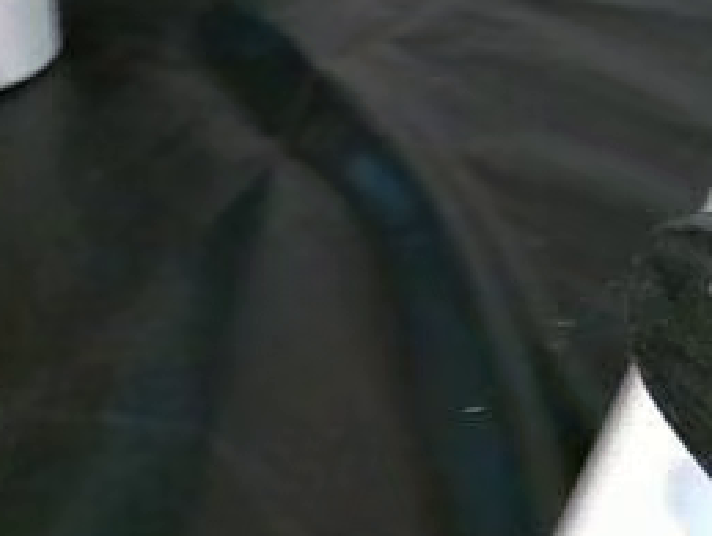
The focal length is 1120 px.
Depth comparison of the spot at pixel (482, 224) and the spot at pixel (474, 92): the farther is the spot at pixel (474, 92).
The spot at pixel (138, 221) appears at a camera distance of 280 millimetres.
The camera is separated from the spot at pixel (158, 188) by 293 millimetres.
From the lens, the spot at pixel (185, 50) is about 359 millimetres away.
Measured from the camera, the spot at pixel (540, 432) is 212 millimetres away.
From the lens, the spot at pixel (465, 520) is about 200 millimetres away.
